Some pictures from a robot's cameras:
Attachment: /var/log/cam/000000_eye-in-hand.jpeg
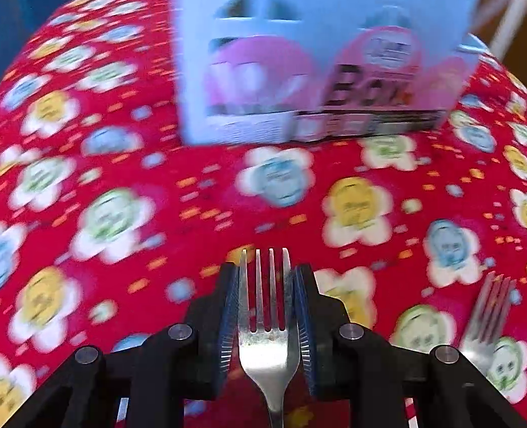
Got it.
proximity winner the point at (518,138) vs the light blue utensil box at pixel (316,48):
the light blue utensil box at pixel (316,48)
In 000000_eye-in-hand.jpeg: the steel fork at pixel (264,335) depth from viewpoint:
11 centimetres
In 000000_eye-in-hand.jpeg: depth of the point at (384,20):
11 centimetres
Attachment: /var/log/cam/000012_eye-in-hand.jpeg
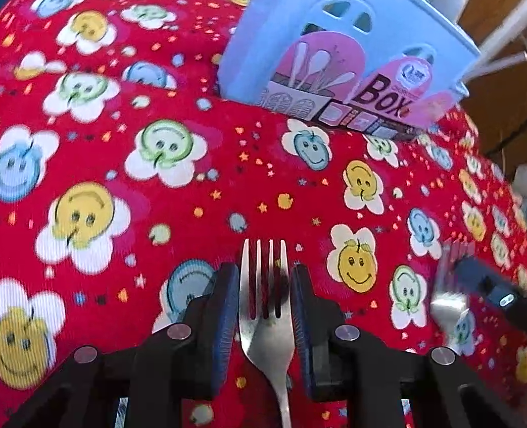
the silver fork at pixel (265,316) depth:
12 centimetres
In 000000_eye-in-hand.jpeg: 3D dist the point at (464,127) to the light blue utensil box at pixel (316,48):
15 centimetres
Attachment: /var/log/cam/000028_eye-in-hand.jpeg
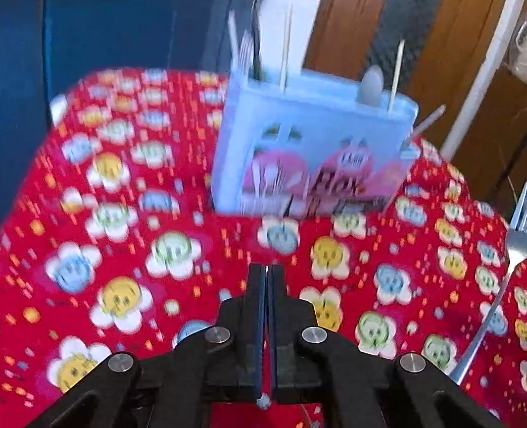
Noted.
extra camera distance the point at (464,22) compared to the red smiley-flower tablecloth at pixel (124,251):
85 centimetres
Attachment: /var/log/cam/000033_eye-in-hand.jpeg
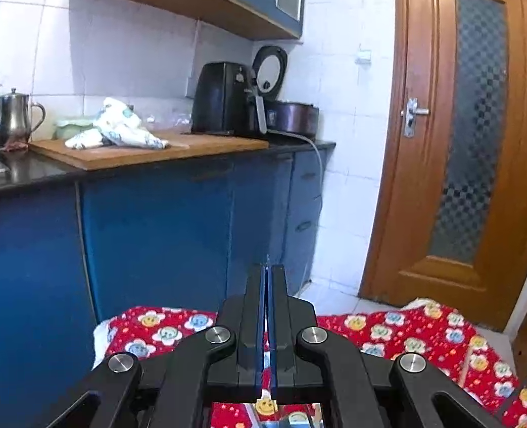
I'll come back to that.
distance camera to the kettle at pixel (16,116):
62 centimetres
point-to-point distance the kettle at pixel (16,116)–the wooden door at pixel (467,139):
168 centimetres
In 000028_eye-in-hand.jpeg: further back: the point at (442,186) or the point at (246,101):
the point at (442,186)
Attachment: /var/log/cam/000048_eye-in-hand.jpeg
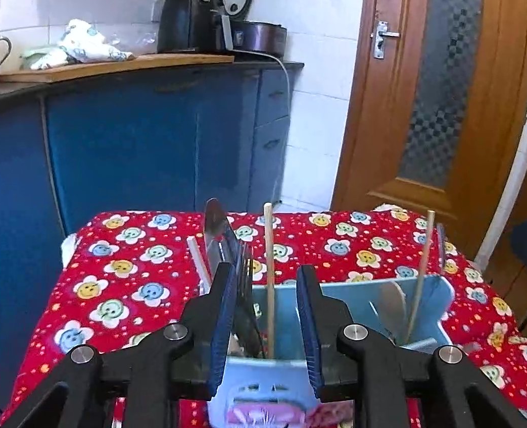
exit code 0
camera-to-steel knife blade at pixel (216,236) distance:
18 centimetres
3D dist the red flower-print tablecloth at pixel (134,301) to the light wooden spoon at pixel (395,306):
26 centimetres
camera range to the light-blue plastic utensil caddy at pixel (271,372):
16 centimetres
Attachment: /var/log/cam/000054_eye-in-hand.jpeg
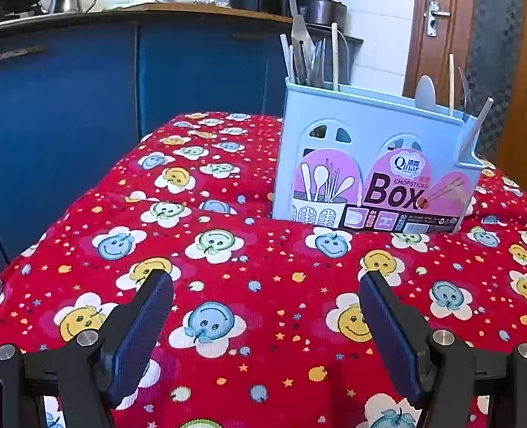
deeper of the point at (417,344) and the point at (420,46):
the point at (420,46)
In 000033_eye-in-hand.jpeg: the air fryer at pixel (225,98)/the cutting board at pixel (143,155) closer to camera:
the cutting board
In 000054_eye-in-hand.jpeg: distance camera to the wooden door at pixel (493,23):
93 centimetres
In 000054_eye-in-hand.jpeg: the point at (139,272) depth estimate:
19 centimetres
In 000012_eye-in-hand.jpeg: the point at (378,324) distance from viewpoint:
15 centimetres
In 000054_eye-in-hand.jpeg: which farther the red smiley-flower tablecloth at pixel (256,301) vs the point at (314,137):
the point at (314,137)
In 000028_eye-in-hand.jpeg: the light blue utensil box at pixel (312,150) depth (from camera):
23 centimetres
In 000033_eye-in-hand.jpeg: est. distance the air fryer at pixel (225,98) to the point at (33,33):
73 centimetres
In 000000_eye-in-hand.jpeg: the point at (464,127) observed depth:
20 centimetres
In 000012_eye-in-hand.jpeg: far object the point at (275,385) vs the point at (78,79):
the point at (78,79)
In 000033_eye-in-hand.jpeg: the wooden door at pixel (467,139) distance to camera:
115 centimetres
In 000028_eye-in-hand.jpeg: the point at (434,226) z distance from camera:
31 centimetres
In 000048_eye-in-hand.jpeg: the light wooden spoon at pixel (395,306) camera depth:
19 centimetres
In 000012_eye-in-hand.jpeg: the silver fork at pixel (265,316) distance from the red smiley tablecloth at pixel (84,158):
10 centimetres
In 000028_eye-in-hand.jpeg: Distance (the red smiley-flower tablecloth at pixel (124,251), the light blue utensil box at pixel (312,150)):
16 centimetres
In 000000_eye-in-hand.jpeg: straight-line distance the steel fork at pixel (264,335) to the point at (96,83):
20 centimetres
